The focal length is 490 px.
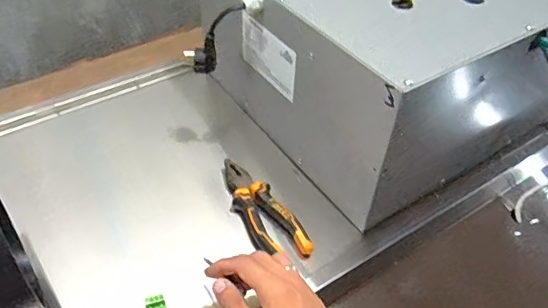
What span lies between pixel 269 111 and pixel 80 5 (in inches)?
29.76

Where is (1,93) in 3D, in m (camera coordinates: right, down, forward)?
(-0.643, -0.144, 1.150)

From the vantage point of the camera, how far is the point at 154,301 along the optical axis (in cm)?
50.4

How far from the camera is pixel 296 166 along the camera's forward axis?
0.67 metres

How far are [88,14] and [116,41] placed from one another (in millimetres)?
98

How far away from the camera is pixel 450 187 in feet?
2.63

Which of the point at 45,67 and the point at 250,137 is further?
the point at 45,67

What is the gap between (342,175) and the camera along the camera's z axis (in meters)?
0.59

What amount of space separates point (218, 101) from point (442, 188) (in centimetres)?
39.9

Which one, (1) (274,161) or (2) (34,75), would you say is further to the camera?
(2) (34,75)

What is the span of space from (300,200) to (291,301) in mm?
297

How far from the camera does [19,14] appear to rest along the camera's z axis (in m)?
1.13

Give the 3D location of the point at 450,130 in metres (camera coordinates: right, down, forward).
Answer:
(0.281, -0.037, 0.776)

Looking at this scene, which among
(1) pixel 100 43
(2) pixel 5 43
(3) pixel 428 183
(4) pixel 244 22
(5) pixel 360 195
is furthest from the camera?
(1) pixel 100 43

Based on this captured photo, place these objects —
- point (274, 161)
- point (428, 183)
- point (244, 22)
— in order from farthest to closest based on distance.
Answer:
point (428, 183)
point (274, 161)
point (244, 22)

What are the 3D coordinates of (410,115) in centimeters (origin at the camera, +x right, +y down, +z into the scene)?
(22.2, -6.2, 79.3)

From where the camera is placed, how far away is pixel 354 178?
575 mm

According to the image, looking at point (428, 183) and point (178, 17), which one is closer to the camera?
point (428, 183)

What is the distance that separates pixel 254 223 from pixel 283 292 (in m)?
0.17

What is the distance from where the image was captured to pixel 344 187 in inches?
23.59

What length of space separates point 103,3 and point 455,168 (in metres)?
0.92

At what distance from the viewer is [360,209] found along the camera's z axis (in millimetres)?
579

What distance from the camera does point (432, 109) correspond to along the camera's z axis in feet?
2.52
